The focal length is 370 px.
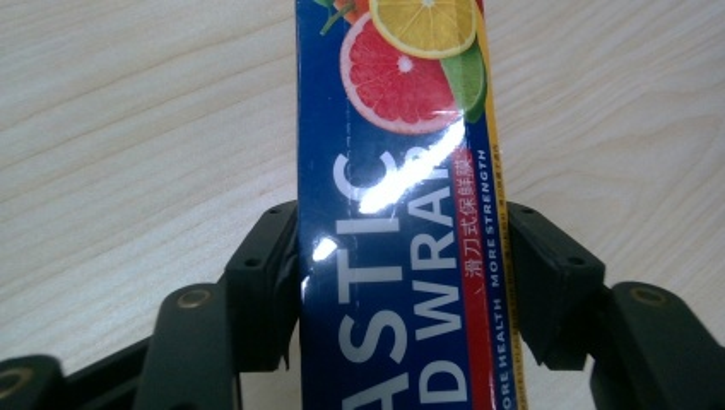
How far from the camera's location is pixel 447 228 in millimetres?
72

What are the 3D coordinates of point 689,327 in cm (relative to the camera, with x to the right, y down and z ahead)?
(5.2, 2.0, 5.9)

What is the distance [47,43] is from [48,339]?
0.099 metres

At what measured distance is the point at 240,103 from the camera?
135 mm

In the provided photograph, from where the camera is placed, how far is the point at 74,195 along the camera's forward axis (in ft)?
0.393

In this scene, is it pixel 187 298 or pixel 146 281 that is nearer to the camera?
pixel 187 298

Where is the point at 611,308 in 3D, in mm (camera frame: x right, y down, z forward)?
(44, 18, 65)

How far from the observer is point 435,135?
77 millimetres

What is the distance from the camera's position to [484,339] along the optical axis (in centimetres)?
6.7

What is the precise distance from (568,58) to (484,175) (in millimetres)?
125

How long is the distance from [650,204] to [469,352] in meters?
0.139

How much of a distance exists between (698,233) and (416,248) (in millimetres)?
159

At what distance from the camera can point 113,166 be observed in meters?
0.124

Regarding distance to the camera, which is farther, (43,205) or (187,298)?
(43,205)

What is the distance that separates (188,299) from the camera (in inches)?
2.57

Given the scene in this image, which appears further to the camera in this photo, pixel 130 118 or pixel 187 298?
pixel 130 118

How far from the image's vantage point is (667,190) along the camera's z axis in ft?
0.519

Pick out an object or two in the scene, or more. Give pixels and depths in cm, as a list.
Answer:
- box [397, 257]: 7.0 cm
